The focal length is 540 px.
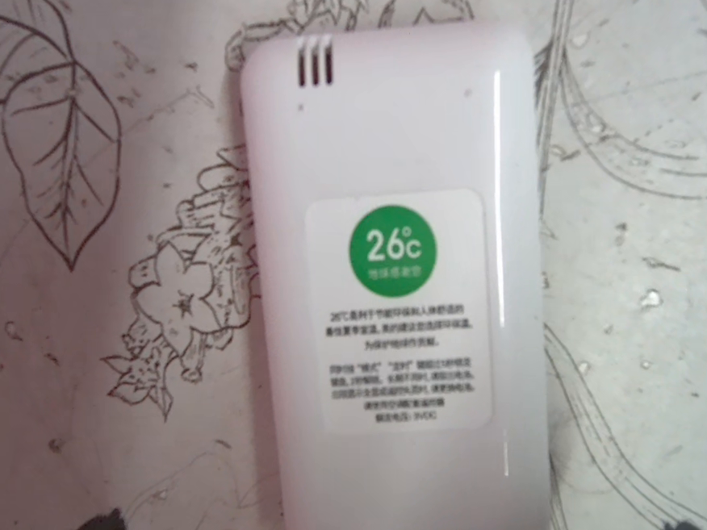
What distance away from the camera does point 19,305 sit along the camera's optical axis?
0.420ft

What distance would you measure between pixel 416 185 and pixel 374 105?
0.050ft

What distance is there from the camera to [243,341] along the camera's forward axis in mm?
124

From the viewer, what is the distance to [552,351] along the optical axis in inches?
4.59

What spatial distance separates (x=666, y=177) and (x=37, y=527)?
162 millimetres

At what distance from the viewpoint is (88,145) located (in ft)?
0.39

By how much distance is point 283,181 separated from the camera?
0.10m

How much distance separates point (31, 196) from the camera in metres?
0.12

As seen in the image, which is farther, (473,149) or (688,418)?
(688,418)

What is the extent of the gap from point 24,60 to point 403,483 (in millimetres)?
112

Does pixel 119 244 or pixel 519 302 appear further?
pixel 119 244

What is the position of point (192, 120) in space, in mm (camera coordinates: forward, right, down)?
(116, -34, -29)

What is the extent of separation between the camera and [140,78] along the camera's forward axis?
0.12m

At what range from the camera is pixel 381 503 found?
0.11 metres

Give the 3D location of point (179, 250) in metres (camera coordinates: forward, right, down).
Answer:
(0.121, -0.038, -0.003)

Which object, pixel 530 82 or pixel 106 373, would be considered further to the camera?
pixel 106 373

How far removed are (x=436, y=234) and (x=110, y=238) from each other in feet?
0.24

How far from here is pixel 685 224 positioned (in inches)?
4.26

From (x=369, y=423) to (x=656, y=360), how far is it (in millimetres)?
64

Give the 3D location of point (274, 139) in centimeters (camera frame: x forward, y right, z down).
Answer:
(9.8, -1.4, -2.1)

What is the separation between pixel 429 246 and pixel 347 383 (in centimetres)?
2.9
